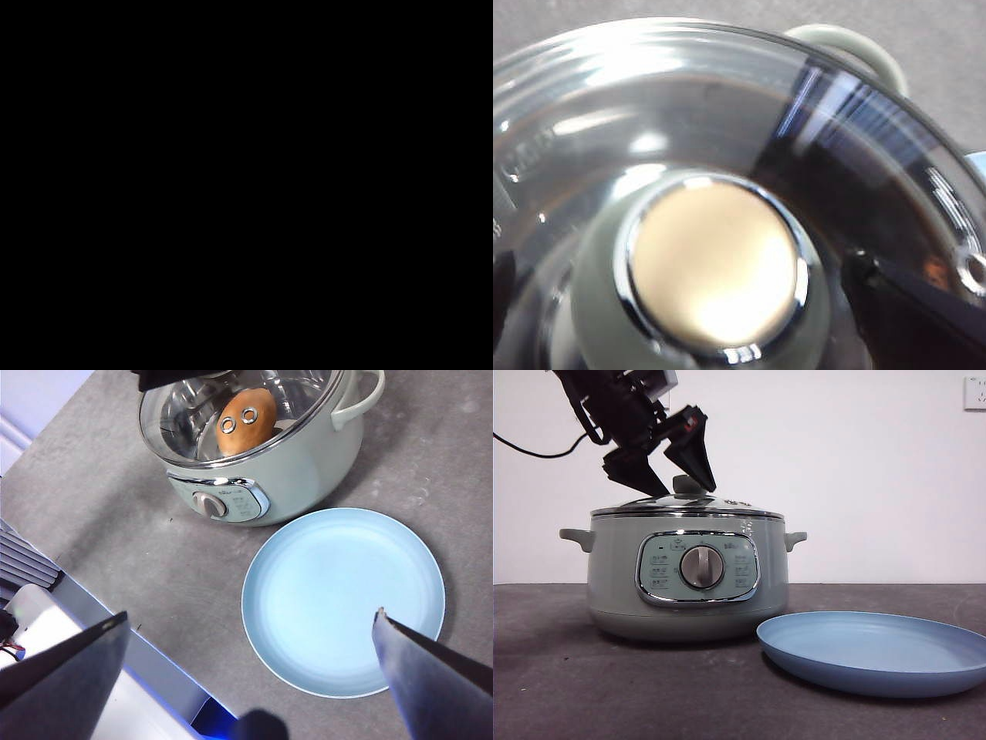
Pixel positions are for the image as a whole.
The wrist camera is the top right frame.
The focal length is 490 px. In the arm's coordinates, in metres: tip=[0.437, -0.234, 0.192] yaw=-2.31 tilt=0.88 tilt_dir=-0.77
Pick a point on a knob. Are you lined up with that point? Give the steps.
Knob: pixel (710, 284)
Where the gripper would land if lowered vertically: (680, 264)
Offset right in the image ≈ 0.007 m
Offset up in the image ≈ -0.010 m
Image right, in the arm's axes = (cos(yaw), sin(yaw)) = (cos(-2.31), sin(-2.31)) = (-0.674, -0.739)
Image up, in the arm's axes = (-sin(yaw), cos(yaw)) = (0.739, -0.674)
Move = offset right * image right + offset up * image up = 0.007 * (-0.674, -0.739) + (-0.010) * (0.739, -0.674) = (-0.012, 0.002) m
Goal = tip + move = (0.437, -0.234) + (-0.012, 0.002) = (0.425, -0.232) m
Distance to move = sqrt((-0.012)^2 + 0.002^2) = 0.012 m
Lined up (within 0.02 m)? 0.012 < 0.02, so yes
